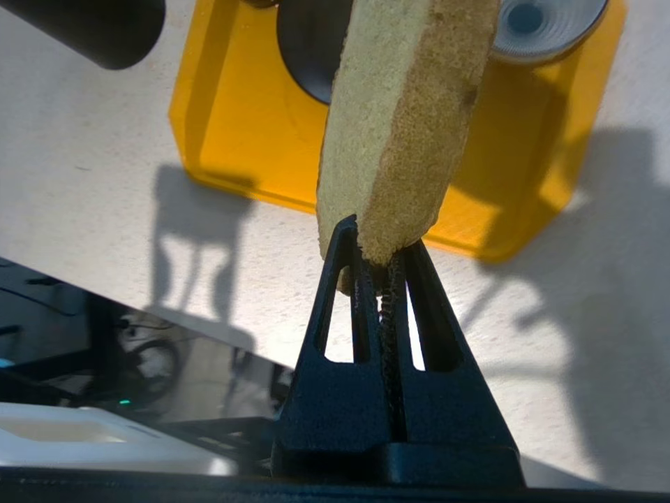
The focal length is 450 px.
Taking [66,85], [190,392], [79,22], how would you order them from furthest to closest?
[190,392] → [66,85] → [79,22]

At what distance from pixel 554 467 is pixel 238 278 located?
35.8 centimetres

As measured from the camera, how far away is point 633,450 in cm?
37.7

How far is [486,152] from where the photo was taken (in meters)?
0.413

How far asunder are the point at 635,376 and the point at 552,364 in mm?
64

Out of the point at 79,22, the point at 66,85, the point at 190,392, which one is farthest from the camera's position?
the point at 190,392

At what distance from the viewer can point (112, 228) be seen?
552 mm

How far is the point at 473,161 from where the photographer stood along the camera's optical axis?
0.416 metres

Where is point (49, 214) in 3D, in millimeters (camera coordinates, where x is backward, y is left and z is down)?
(-583, 374, -48)

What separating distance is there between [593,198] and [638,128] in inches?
2.69

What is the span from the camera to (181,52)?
0.519 meters

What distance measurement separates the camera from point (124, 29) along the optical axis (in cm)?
51.2

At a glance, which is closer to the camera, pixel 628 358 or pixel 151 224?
pixel 628 358

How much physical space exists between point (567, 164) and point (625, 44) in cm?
13.1

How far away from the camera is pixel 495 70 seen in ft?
1.344

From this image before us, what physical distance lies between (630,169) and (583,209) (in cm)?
5.0

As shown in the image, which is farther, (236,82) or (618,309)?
(236,82)

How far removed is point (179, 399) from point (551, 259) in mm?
1327

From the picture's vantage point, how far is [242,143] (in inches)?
20.08

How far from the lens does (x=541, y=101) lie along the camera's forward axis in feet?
1.307

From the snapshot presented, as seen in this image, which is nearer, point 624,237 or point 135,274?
point 624,237

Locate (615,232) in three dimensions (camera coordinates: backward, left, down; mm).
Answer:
(-385, -239, -16)

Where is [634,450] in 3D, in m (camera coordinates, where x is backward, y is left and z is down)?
(-0.376, -0.251, 0.166)
